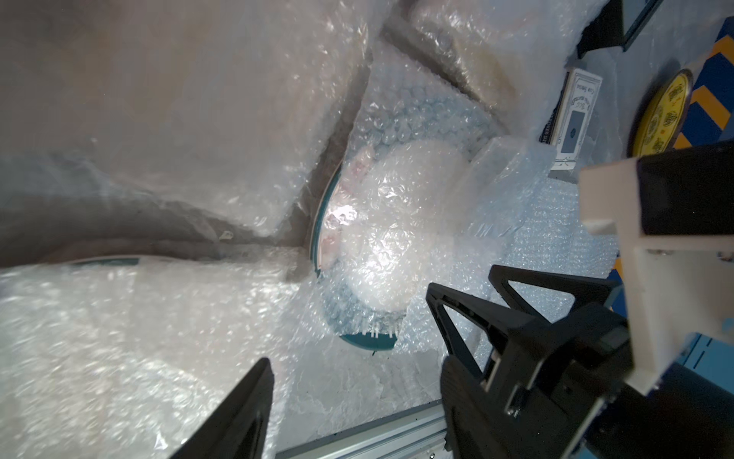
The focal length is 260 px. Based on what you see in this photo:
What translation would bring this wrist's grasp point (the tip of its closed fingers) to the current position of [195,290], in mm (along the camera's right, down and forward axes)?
(-74, -23, 21)

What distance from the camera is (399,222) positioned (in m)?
0.20

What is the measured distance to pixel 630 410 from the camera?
113 millimetres

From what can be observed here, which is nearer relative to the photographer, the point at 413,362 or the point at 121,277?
the point at 121,277

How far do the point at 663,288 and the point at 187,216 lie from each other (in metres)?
0.23

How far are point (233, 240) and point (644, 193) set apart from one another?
8.22 inches

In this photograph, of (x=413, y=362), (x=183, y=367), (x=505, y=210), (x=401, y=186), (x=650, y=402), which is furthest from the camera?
(x=413, y=362)

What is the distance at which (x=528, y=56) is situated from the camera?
175mm

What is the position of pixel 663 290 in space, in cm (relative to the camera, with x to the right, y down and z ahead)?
(12.7, 2.5, 10.7)

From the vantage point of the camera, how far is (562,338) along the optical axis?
0.12m

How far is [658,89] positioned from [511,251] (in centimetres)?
34.7

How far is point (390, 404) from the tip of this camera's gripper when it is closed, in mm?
259

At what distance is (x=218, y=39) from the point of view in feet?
0.31

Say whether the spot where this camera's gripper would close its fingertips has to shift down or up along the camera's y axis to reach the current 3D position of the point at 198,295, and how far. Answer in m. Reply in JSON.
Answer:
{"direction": "up", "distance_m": 0.020}

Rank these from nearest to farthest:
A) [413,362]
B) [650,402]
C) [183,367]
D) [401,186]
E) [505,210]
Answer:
1. [650,402]
2. [183,367]
3. [401,186]
4. [505,210]
5. [413,362]

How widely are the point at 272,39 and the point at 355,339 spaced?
0.630 feet

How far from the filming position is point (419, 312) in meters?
0.22

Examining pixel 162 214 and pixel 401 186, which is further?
pixel 401 186

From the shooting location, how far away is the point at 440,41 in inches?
6.67

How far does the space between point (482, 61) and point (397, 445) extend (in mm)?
419

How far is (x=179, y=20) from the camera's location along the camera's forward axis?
8.9cm

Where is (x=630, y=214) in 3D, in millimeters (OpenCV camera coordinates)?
(116, -4, 109)

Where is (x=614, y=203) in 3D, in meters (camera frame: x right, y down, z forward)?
(0.113, -0.009, 0.114)

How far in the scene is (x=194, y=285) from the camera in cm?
11.5

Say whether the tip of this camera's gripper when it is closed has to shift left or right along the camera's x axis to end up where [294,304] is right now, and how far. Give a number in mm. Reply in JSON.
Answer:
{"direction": "left", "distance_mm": 36}

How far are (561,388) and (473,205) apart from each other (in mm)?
124

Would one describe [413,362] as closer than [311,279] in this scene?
No
